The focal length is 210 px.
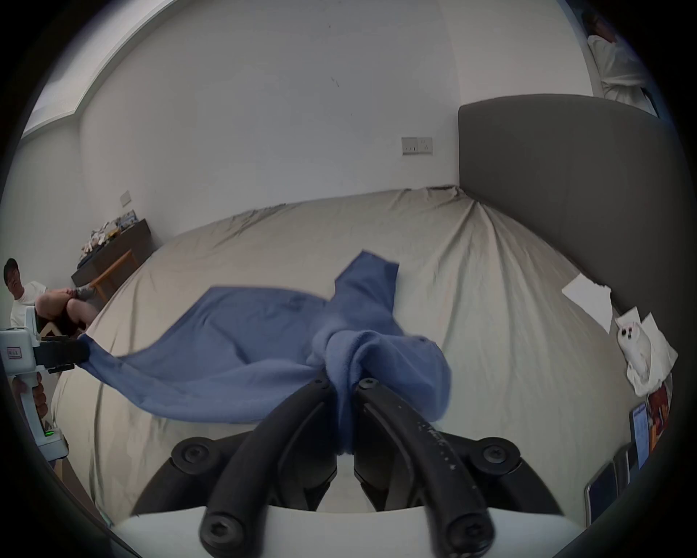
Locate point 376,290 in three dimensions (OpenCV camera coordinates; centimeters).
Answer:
(4.9, 1.9, 35.1)

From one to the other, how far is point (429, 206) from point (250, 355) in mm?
820

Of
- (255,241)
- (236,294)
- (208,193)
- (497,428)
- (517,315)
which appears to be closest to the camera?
(497,428)

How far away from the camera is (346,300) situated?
0.334m

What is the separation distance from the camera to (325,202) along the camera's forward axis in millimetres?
1011

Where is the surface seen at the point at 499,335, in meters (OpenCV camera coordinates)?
(0.247, 0.092, 0.271)

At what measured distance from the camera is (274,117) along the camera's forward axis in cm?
82.5

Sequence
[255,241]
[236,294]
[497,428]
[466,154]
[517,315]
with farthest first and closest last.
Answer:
[466,154] > [255,241] > [236,294] > [517,315] > [497,428]

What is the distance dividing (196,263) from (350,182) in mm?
864

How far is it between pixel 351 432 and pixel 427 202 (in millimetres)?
927

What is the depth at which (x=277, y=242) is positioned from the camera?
68.3 centimetres

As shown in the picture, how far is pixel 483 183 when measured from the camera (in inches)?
30.06

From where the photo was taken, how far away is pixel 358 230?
2.181 ft

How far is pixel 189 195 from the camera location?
3.352 ft

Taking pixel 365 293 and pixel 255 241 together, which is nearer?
pixel 365 293

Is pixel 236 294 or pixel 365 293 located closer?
pixel 365 293

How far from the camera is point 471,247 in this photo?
0.489m

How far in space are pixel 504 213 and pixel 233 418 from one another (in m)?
1.023

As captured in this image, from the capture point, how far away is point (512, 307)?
30.9cm

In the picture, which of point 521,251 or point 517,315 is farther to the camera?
point 521,251

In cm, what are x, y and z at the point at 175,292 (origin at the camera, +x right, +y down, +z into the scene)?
(-56.2, 4.4, 51.4)

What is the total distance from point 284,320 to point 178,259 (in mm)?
796

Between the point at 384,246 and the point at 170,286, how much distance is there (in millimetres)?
748
